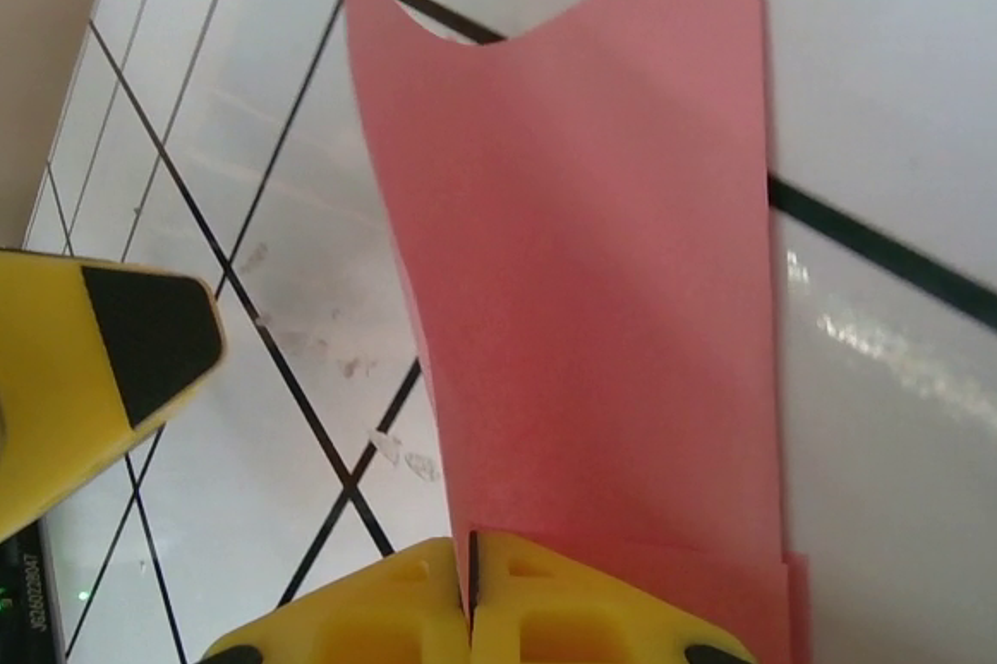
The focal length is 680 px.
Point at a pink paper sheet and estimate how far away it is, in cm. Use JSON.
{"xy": [572, 167], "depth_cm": 11.6}
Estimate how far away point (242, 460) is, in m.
0.199
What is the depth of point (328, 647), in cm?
6.9
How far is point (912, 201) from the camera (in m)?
0.083
